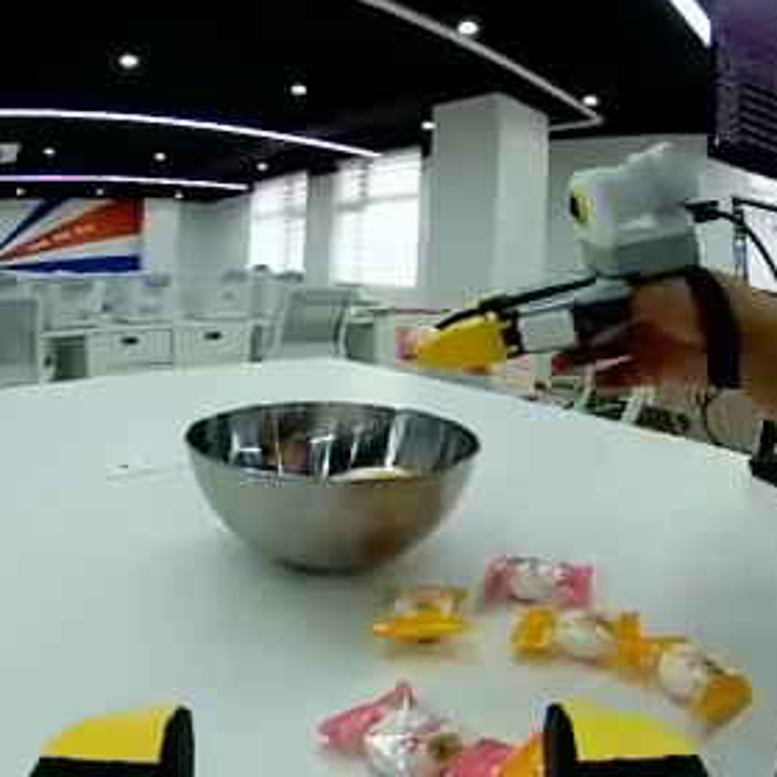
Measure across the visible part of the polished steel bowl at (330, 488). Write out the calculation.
Physical size ≈ 15.5 cm
Edge pixels: (201, 487), (460, 487)
Size in pixels = 460 − 201 = 259 px
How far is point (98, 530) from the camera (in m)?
0.427
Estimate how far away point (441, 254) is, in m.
4.572
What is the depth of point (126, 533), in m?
0.430
